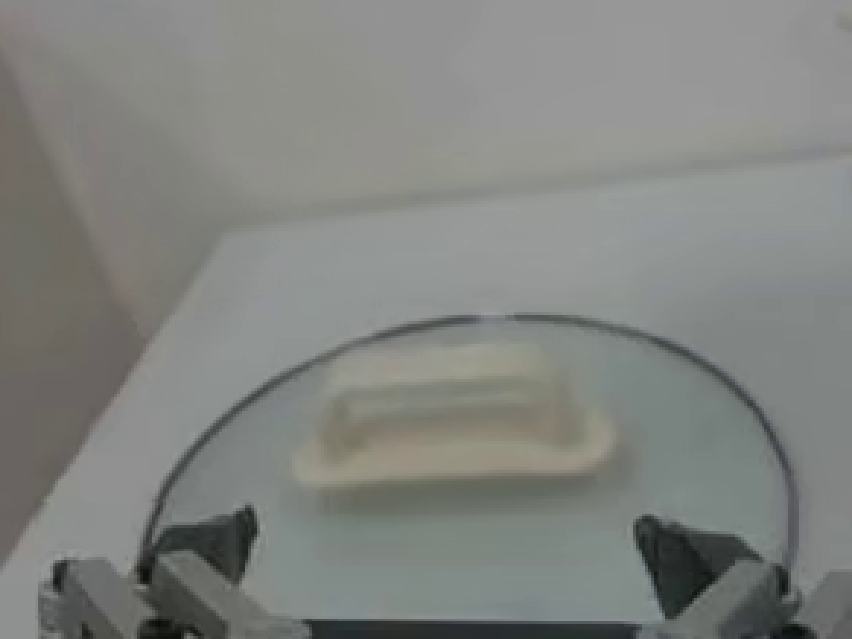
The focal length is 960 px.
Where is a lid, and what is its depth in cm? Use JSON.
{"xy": [497, 538], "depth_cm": 39.9}
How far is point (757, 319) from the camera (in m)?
0.503
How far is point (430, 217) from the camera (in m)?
0.684
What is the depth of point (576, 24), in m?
0.650
